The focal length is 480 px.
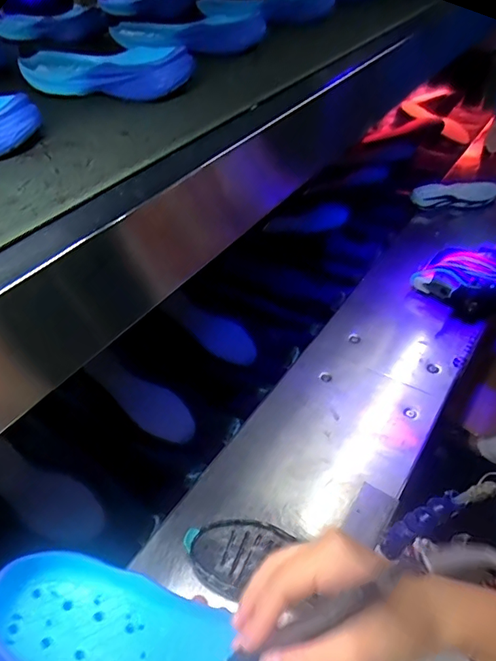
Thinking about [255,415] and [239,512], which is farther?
[255,415]

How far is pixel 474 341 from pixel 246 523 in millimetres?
548

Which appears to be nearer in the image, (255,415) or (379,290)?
(255,415)

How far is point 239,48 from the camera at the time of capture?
69.0cm

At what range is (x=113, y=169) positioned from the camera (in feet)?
1.432

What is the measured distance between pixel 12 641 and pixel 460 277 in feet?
2.984

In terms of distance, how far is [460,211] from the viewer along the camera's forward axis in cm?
147.5

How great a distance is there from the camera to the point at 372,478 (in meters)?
0.656

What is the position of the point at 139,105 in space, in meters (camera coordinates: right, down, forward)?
(-0.133, -0.275, 0.587)

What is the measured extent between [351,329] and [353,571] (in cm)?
69.2

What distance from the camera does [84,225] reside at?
361 mm

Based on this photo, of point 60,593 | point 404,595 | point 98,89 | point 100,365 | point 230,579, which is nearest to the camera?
point 404,595

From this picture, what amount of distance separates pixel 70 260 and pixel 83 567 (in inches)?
21.95

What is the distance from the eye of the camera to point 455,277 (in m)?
0.947

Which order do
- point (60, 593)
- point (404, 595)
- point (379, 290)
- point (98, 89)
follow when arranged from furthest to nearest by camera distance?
1. point (379, 290)
2. point (98, 89)
3. point (60, 593)
4. point (404, 595)

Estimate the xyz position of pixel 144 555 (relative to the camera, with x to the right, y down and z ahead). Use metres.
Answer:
(-0.125, 0.274, 0.584)

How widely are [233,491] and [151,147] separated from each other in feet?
1.447

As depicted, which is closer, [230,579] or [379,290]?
[230,579]

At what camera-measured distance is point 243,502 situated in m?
0.640

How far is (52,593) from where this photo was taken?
0.315 meters

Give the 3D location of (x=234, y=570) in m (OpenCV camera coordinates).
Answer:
(-0.015, 0.276, 0.552)

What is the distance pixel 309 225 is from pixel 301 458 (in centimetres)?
65.1

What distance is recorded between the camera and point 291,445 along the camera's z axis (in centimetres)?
69.1
